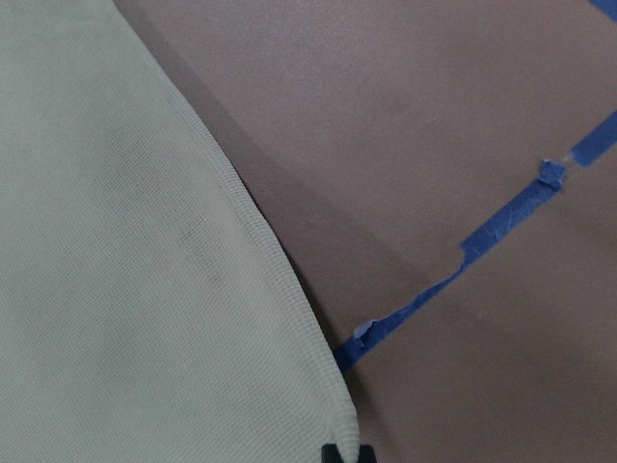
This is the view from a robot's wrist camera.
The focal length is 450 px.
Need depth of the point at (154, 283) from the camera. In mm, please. Roughly 236 mm.
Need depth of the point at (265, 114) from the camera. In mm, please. Roughly 234 mm.
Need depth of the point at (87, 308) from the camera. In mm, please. Roughly 244 mm.
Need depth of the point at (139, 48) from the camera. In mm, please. Roughly 262 mm.
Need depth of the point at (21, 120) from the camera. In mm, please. Roughly 277 mm.
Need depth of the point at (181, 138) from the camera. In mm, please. Roughly 246 mm.
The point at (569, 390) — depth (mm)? Roughly 180 mm.
